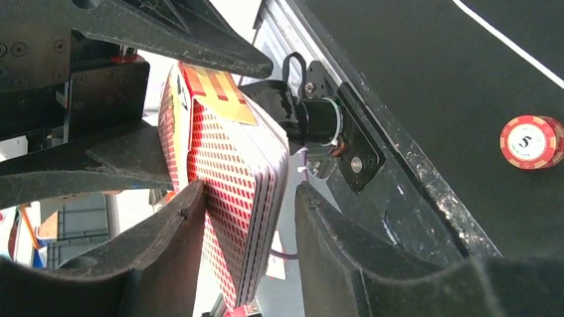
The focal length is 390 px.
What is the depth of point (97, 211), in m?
2.445
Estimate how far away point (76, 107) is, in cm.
19.8
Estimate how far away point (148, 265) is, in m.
0.069
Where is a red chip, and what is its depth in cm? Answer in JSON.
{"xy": [528, 142], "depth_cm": 28.6}
